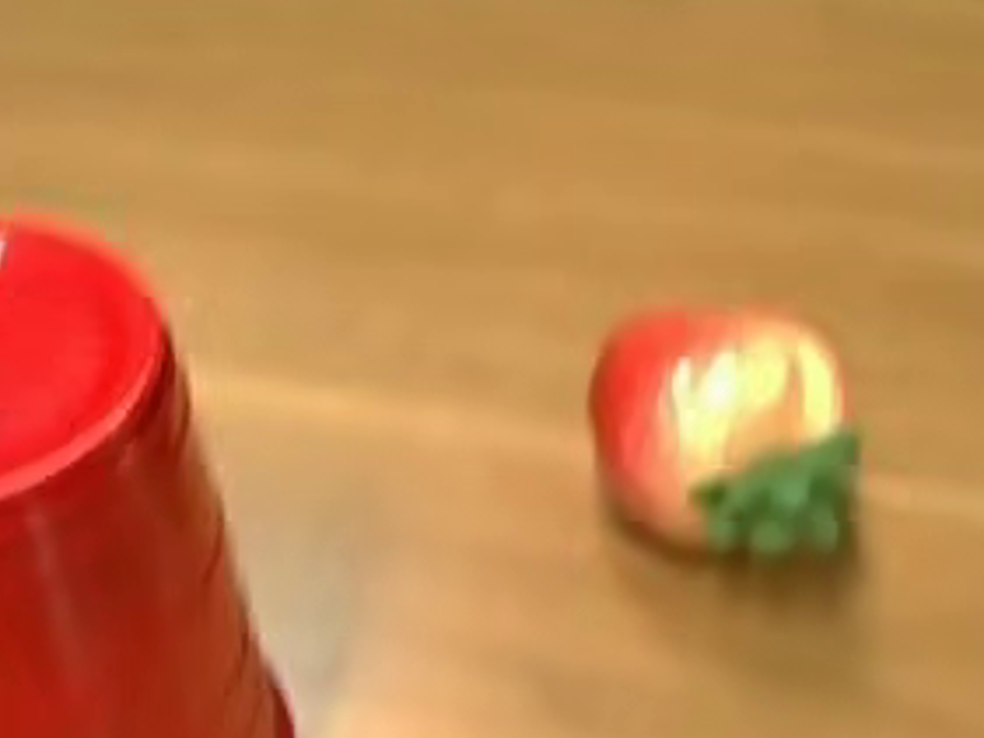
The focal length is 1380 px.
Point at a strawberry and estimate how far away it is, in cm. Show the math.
Pixel: (719, 407)
Endpoints: (593, 435), (856, 435)
Size in the image = 856 - 593 = 263 px
Physical size ≈ 5.8 cm
Depth = focal length · physical size / size in the image = 1380 · 5.8 / 263 = 30.4 cm
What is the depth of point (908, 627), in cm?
31.0
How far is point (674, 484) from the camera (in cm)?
29.3
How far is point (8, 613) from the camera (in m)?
0.180
